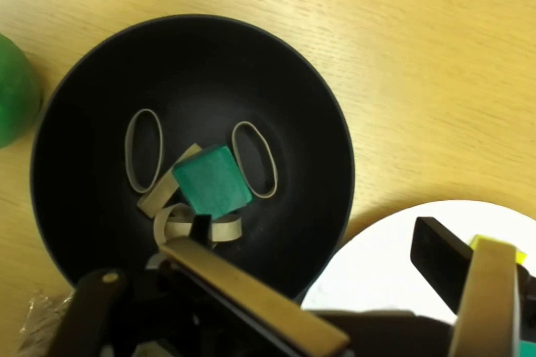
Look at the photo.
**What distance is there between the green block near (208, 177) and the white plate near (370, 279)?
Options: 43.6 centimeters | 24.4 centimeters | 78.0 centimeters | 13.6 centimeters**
13.6 centimeters

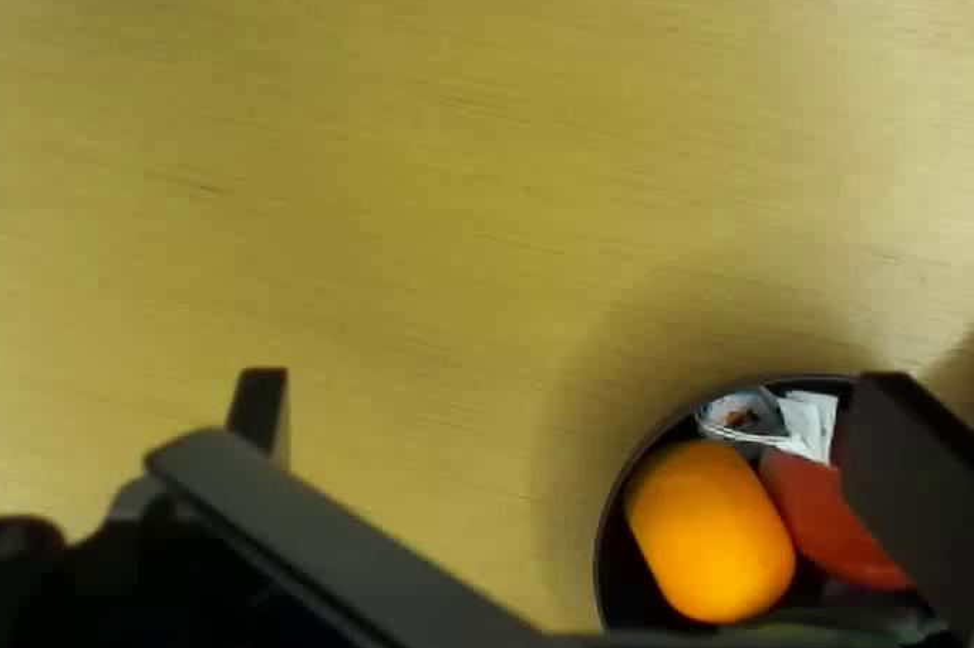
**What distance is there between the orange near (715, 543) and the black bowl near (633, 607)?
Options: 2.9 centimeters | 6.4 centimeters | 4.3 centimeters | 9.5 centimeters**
9.5 centimeters

